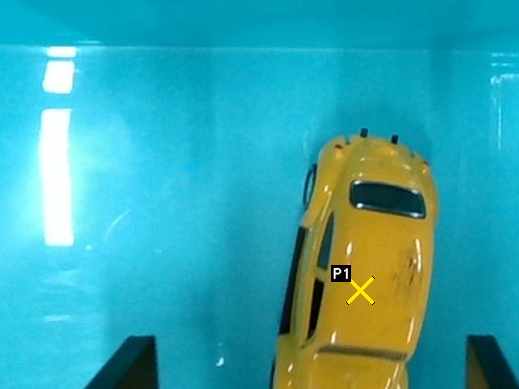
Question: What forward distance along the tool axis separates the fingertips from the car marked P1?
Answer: 1.9 centimetres

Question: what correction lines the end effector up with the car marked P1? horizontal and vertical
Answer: 1.4 centimetres to the right, then 1.1 centimetres up

